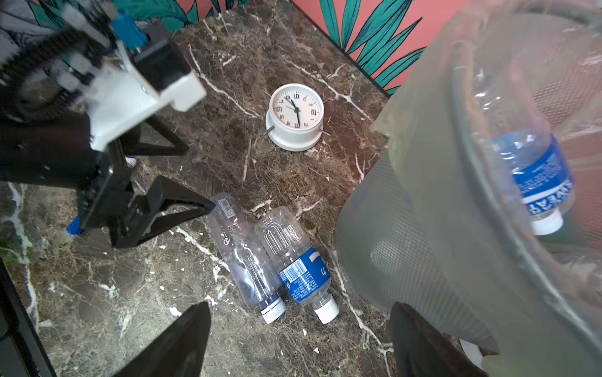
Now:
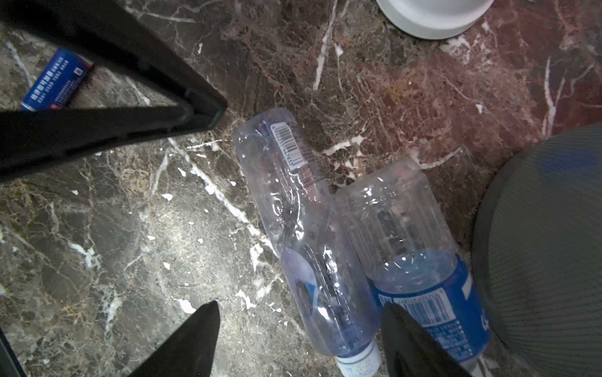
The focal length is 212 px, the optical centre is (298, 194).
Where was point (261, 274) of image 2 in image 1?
[220, 283]
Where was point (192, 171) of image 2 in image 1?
[177, 230]
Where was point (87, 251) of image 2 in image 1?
[110, 287]
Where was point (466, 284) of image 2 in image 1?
[312, 255]
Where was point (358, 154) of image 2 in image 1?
[269, 208]
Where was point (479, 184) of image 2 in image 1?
[334, 214]
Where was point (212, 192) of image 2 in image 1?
[189, 240]
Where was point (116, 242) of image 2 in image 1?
[129, 279]
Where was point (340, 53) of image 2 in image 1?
[255, 162]
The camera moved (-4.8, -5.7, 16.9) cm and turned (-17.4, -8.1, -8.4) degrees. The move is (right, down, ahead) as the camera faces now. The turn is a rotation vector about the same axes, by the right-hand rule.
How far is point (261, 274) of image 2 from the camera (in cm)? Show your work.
Same point in image 1: (220, 283)
Lens distortion: small
Without the rotation = (220, 283) rotated by (17.4, 8.1, 8.4) degrees = (250, 203)
Shift in y = 203 − 274 = -71 px
Pixels from centre = 203 − 194 = 9 px
Depth = (focal length × move down − pixels from centre × move ahead) ÷ shift = (212 × (-5.7) − 9 × 16.9) ÷ (-71) = (-1208.4 − 152.1) ÷ (-71) = -1360.5 ÷ (-71) = 19.2 cm
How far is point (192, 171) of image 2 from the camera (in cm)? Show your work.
Same point in image 1: (177, 230)
Lens distortion: small
Without the rotation = (177, 230) rotated by (17.4, 8.1, 8.4) degrees = (214, 150)
Shift in x = 214 − 192 = 22 px
Pixels from centre = 214 − 298 = -84 px
Depth = (focal length × move right − pixels from centre × move ahead) ÷ shift = (212 × (-4.8) − (-84) × 16.9) ÷ 22 = (-1017.6 − (-1419.6)) ÷ 22 = 402 ÷ 22 = 18.3 cm
